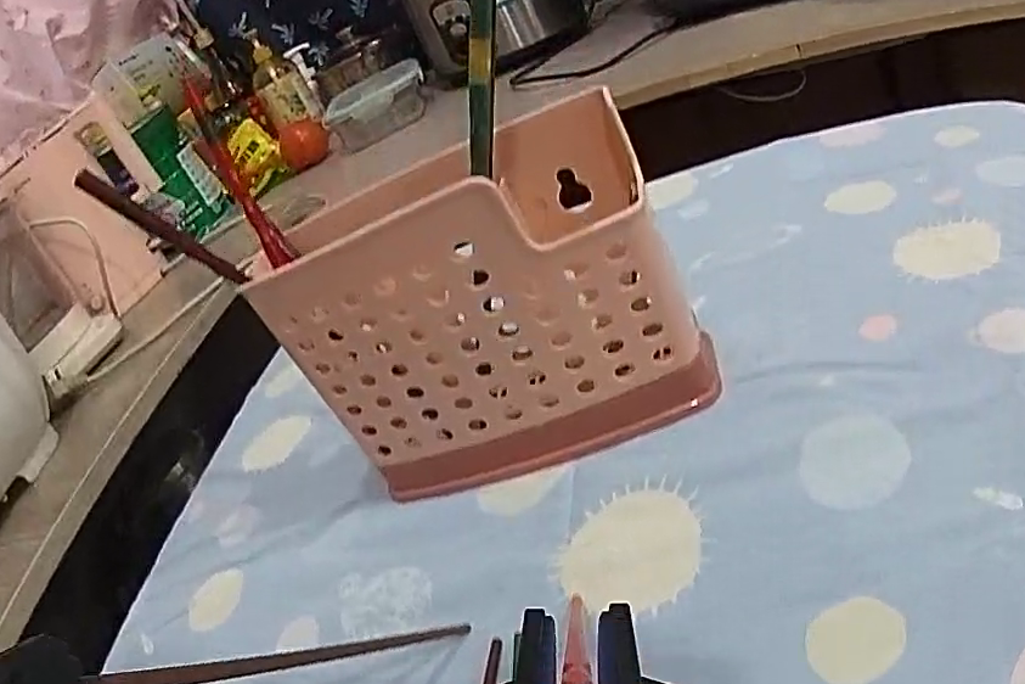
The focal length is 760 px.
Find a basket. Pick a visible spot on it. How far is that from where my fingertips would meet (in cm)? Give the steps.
Where the fingertips would meet: pixel (585, 656), depth: about 12.9 cm
Basket: pixel (483, 330), depth: about 32.2 cm
Forward = object depth - fingertip depth = 32.2 - 12.9 = 19.3 cm
Right of the fingertips: about -4.2 cm
Down from the fingertips: about -8.7 cm
Distance = sqrt(forward^2 + right^2 + down^2) = sqrt(19.3^2 + (-4.2)^2 + (-8.7)^2) = 21.6 cm
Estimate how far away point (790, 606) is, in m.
0.257
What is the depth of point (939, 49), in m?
0.704
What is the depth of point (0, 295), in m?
0.690
